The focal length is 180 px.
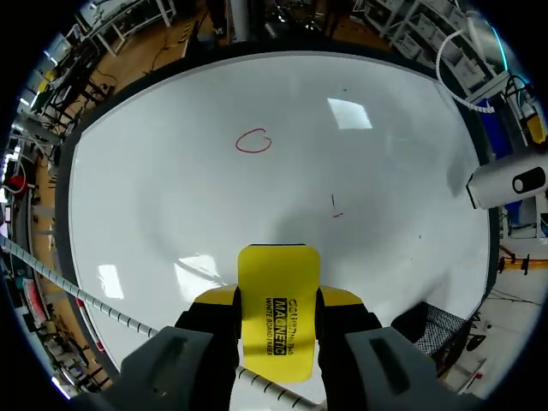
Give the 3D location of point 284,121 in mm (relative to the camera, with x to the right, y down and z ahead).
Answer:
(7, -101, 190)

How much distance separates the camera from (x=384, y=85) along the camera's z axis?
20.7cm

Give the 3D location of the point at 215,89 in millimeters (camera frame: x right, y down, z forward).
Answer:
(-84, -160, 191)

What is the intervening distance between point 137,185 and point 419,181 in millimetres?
372

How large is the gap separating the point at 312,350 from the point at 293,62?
32.4 centimetres

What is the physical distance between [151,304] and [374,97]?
16.43 inches

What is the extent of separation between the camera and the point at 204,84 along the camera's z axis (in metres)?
0.19

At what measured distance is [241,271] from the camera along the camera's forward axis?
9.5cm

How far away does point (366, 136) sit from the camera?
193mm

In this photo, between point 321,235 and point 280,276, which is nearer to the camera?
point 280,276

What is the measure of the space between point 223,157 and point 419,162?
0.865 feet

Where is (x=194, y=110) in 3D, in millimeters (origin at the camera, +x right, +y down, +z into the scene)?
(-106, -127, 187)

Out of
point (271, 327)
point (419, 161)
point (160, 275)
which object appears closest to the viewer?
point (271, 327)

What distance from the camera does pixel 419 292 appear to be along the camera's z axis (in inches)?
6.97

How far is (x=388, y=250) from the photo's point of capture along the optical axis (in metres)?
0.18

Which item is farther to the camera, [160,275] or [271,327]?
[160,275]

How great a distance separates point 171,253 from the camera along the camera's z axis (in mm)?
170

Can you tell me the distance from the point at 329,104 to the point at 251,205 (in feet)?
0.52

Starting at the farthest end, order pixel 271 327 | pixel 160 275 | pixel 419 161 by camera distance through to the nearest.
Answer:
pixel 419 161 > pixel 160 275 > pixel 271 327

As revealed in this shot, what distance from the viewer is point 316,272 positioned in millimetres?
98

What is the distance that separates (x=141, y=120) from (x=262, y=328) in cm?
29.1

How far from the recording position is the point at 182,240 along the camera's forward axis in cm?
17.2

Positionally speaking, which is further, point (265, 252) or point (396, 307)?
point (396, 307)
